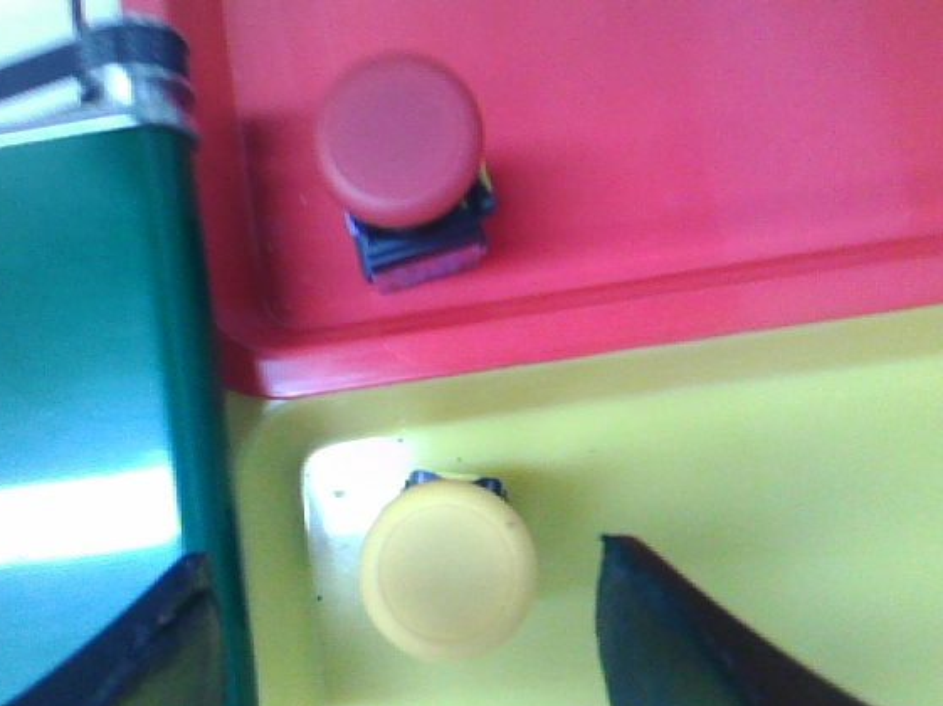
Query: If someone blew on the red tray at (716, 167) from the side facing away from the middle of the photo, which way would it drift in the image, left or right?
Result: left
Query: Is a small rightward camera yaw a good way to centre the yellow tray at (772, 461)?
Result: yes
